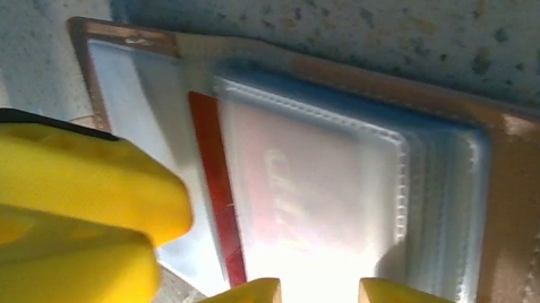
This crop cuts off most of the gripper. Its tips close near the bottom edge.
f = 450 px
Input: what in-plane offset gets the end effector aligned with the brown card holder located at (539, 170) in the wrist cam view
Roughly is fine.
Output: 3 cm right, 4 cm up.
